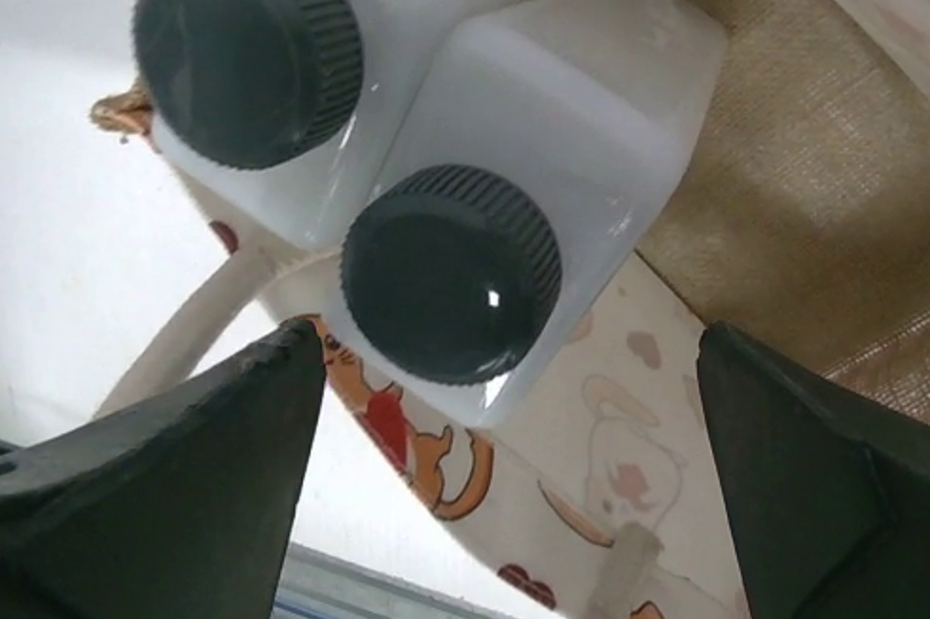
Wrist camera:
**Question:** Approach-axis distance from fingertips to the white bottle near 542,148, please. Roughly is fine. Say it as you would aloud.
**Answer:** One centimetre

**Question:** Is the gripper's aim off the white bottle near 542,148 by no more than 2 centimetres? Write 1 for yes and 0 for no.
**Answer:** 0

